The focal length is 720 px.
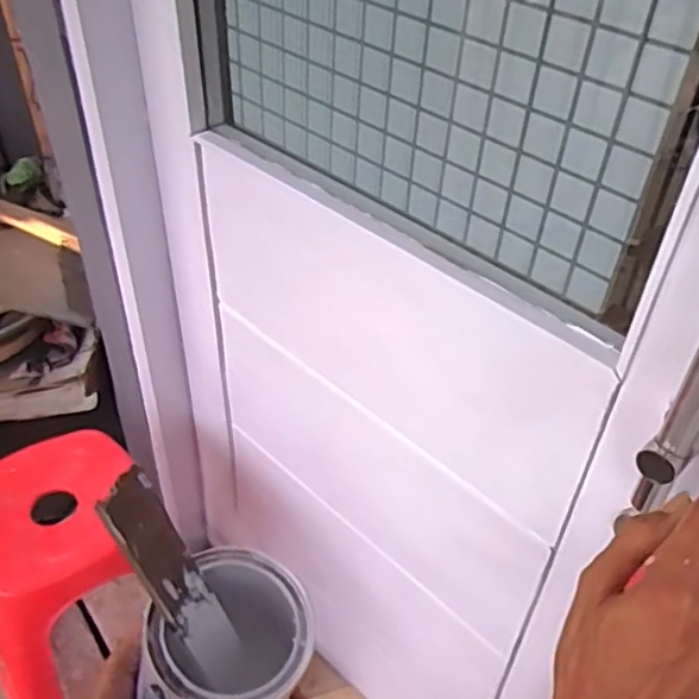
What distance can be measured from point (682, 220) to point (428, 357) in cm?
39.4

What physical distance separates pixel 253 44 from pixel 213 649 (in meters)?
0.605

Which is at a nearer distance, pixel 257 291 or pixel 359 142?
pixel 359 142

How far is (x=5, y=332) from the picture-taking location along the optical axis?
1.390m

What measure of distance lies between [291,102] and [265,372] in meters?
0.480

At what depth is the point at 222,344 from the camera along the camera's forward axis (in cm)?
114.7

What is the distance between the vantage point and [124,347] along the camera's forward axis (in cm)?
140.7

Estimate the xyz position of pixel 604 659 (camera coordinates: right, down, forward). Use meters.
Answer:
(0.112, 0.136, 0.313)

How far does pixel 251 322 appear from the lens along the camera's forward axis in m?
1.091

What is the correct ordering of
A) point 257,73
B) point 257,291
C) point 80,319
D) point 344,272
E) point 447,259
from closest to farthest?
1. point 447,259
2. point 257,73
3. point 344,272
4. point 257,291
5. point 80,319

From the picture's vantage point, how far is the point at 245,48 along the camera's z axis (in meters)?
0.784

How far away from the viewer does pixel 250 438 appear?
1.228 meters

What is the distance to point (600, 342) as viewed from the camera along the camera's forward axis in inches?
24.42

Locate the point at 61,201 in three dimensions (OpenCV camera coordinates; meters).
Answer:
(-0.895, -0.460, 2.232)

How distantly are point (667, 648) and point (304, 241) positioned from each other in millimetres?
687

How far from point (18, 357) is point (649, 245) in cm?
128.5

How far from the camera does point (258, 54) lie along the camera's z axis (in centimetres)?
77.3

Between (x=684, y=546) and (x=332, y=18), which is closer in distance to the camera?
(x=684, y=546)

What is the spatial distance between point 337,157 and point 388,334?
0.232 meters

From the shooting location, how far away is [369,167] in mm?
731

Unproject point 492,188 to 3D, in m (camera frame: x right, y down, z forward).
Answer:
(0.127, -0.143, 0.629)

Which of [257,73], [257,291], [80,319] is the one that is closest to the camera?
[257,73]

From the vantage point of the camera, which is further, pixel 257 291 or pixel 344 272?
pixel 257 291
